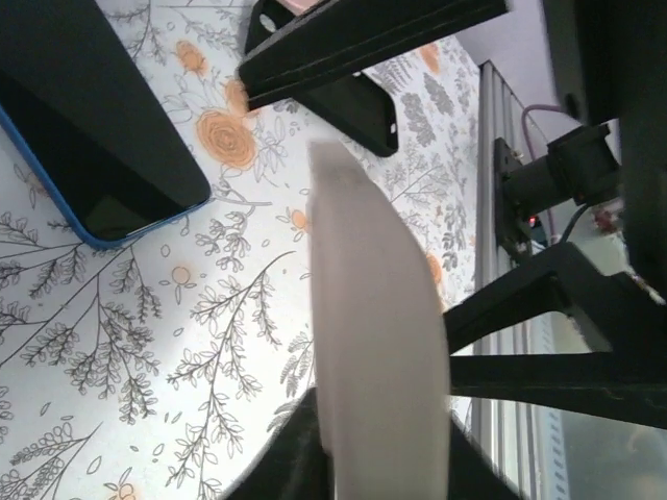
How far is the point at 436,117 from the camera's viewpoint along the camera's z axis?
1.682ft

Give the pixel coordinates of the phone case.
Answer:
[375,344]

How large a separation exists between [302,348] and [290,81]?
0.628 feet

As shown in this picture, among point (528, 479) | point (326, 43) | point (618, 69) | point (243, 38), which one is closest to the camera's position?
point (326, 43)

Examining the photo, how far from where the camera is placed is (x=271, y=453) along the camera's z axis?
6.6 cm

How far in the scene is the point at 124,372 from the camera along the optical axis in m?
0.190

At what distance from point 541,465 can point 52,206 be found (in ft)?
1.348

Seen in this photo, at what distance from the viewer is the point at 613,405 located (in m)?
0.113

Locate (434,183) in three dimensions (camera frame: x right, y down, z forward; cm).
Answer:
(10.2, -6.6, 44.8)

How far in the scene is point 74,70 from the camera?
21.4cm

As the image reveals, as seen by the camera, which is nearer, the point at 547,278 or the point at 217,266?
the point at 547,278

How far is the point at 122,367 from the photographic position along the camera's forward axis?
0.190m

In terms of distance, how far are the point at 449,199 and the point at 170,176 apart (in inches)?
12.07

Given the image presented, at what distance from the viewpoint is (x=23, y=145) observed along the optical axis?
0.619 ft

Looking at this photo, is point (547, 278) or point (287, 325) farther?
point (287, 325)

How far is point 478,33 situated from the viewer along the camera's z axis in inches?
28.17

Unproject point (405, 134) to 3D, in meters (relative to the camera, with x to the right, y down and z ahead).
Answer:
(0.072, -0.114, 0.443)
